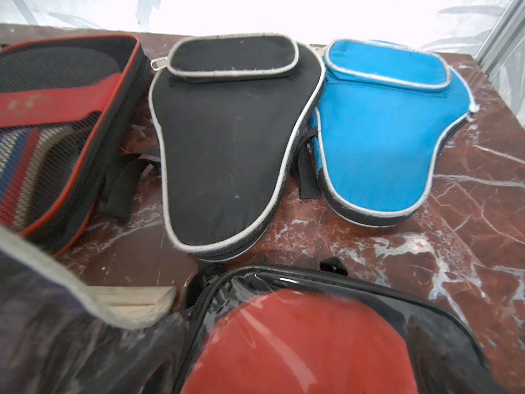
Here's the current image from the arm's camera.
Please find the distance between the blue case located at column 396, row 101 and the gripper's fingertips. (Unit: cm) approx. 22.9 cm
